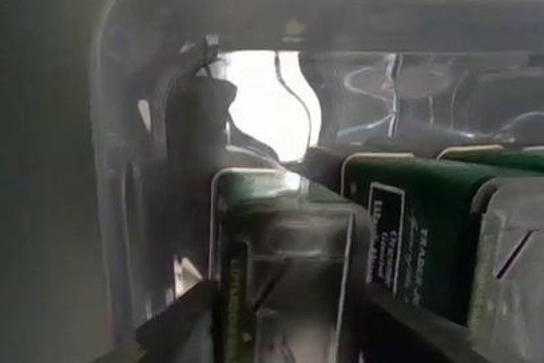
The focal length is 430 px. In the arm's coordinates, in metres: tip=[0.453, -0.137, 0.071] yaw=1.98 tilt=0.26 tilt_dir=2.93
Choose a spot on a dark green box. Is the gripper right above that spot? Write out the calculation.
Dark green box: pixel (284, 283)
Going straight down, the gripper lands at: (289, 300)
Error right in the picture ≈ -0.005 m
Error up in the picture ≈ 0.010 m
Picture right, in the arm's axes = (cos(yaw), sin(yaw)) = (cos(1.98), sin(1.98)) = (-0.398, 0.917)
Picture up, in the arm's axes = (-sin(yaw), cos(yaw)) = (-0.917, -0.398)
Move = error right × picture right + error up × picture up = -0.005 × (-0.398, 0.917) + 0.010 × (-0.917, -0.398) = (-0.007, -0.009) m
Goal = tip + move = (0.453, -0.137) + (-0.007, -0.009) = (0.446, -0.146) m
Length of the move = √((-0.007)² + (-0.009)²) = 0.011 m
Lined up (within 0.02 m)? 0.011 < 0.02, so yes
